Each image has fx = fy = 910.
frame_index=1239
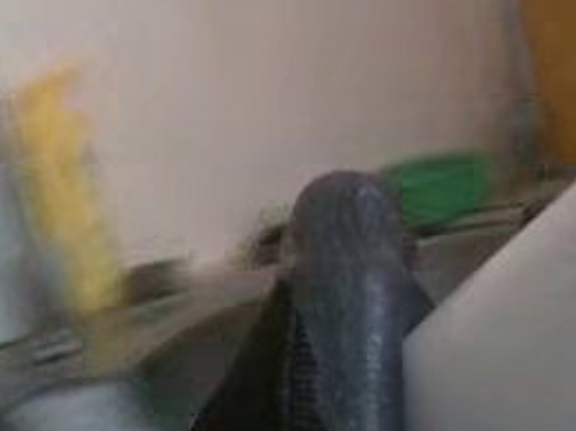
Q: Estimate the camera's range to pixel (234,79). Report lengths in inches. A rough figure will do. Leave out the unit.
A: 33
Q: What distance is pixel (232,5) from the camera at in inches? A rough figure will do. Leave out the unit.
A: 33
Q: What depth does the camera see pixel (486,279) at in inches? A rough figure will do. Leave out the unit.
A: 3
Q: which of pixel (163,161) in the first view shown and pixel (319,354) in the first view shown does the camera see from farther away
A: pixel (163,161) in the first view shown
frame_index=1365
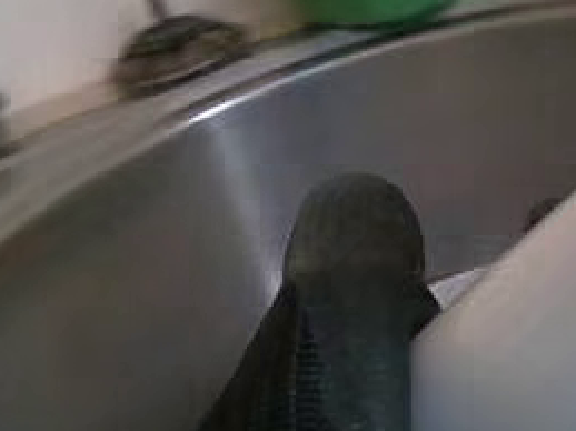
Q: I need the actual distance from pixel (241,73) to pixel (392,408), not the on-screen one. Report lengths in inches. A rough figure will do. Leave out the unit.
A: 16
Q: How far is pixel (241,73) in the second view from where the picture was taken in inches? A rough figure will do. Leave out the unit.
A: 18
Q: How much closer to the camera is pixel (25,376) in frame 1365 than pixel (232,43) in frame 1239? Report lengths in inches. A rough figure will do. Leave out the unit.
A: 18
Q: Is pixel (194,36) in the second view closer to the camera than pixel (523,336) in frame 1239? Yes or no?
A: No.
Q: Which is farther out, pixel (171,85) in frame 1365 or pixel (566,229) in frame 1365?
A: pixel (171,85) in frame 1365
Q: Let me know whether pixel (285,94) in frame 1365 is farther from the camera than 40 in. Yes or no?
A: No.
